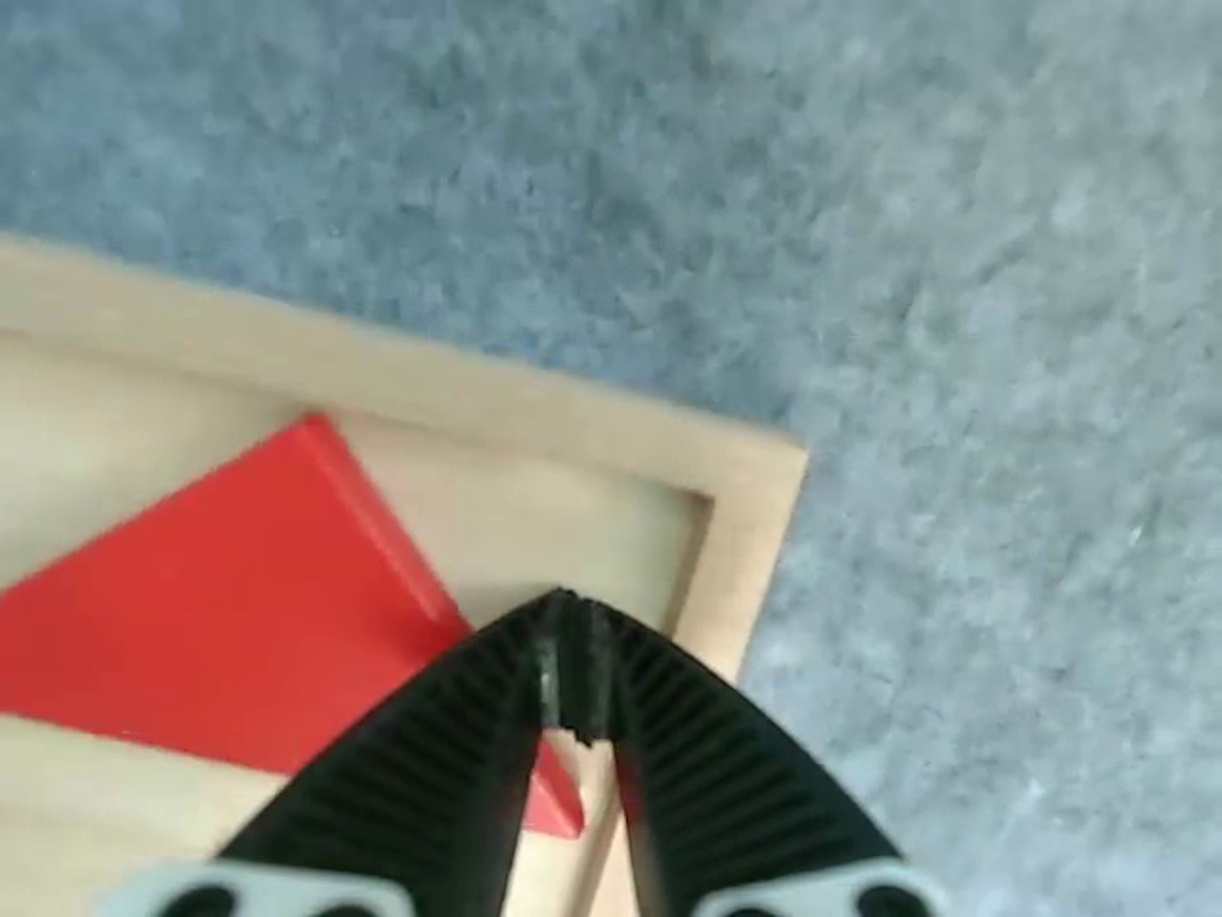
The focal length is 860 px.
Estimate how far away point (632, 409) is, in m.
0.104
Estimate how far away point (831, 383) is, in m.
0.111
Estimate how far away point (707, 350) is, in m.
0.109
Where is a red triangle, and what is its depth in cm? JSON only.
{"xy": [212, 595], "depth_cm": 11.1}
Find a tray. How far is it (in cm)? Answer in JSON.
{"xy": [480, 402], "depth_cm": 10.5}
